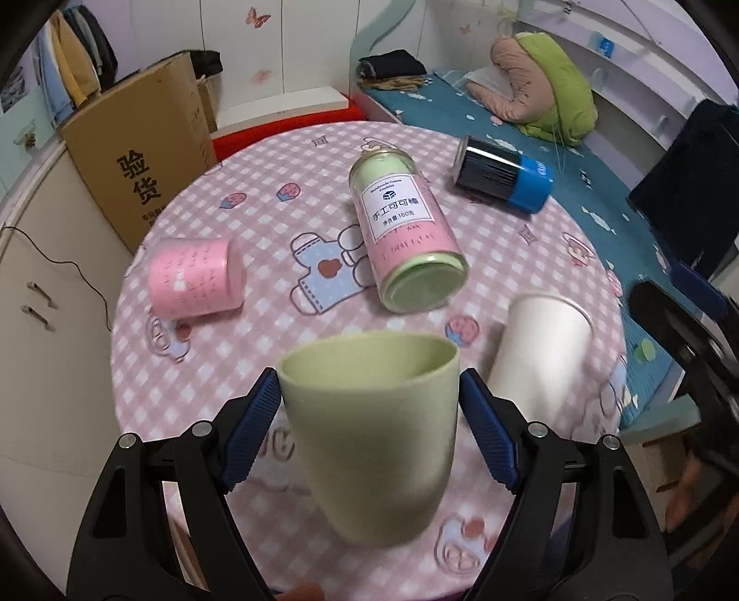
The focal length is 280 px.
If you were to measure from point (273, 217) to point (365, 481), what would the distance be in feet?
0.85

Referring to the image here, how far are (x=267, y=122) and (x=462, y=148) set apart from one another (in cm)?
116.5

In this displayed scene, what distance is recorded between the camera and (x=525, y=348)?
16.0 cm

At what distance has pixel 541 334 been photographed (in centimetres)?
15.8

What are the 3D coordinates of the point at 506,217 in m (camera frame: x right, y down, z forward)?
(0.160, -0.093, 0.296)

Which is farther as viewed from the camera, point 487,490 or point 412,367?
point 487,490

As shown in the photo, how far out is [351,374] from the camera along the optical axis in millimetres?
135

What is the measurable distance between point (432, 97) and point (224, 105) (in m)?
1.10

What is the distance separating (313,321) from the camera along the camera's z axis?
21.9 cm

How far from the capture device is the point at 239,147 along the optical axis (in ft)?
3.46

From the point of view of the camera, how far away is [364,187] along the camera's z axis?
0.22 m

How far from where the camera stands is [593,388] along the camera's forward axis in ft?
0.64

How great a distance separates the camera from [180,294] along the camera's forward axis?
0.563 feet

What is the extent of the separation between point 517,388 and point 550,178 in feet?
0.80

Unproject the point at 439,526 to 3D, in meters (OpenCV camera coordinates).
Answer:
(0.047, 0.157, 0.143)

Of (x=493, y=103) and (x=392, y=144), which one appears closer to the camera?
(x=392, y=144)

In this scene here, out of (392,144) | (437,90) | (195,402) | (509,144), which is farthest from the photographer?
(437,90)

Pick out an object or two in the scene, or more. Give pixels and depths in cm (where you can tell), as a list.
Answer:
- cardboard box (139,153)
- pink checked table (259,222): 27.0 cm
- light green cup (374,435): 8.5 cm
- pink cup (194,278): 17.3 cm
